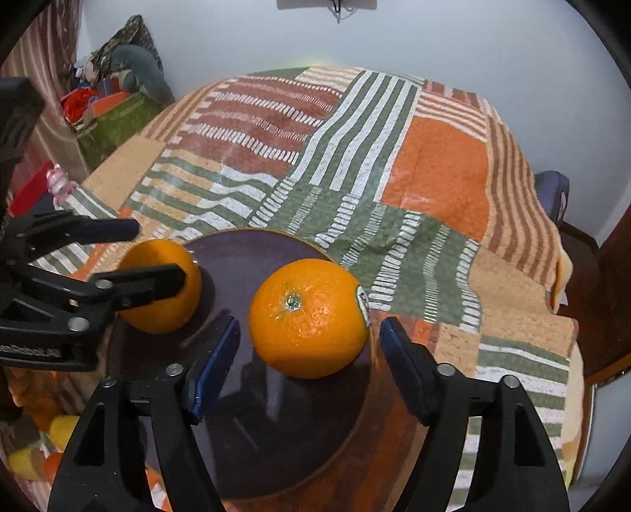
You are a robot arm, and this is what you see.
Edge to edge, the small orange at pixel (310, 324) spans 5.9 cm.
When the striped patchwork blanket at pixel (404, 177) and the dark purple plate at pixel (272, 429) are compared by distance to the camera, the closer is the dark purple plate.
